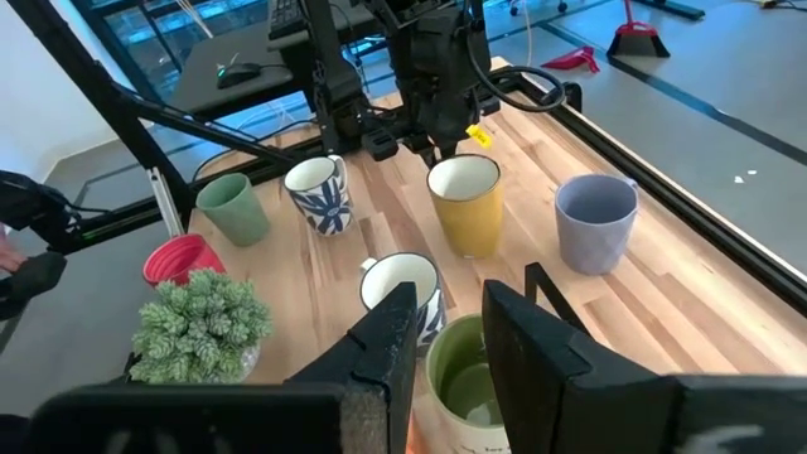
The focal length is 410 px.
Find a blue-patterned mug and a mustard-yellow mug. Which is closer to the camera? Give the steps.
Blue-patterned mug: pixel (315, 182), depth ≈ 64.4 cm
Mustard-yellow mug: pixel (463, 178), depth ≈ 56.0 cm
Comparison: 56.0 < 64.4
Answer: mustard-yellow mug
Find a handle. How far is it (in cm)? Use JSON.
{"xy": [334, 158], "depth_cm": 64.6}
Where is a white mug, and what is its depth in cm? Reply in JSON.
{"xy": [405, 266], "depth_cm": 45.8}
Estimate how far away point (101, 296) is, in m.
2.049
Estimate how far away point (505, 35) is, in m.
3.244
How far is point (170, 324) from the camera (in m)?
0.426
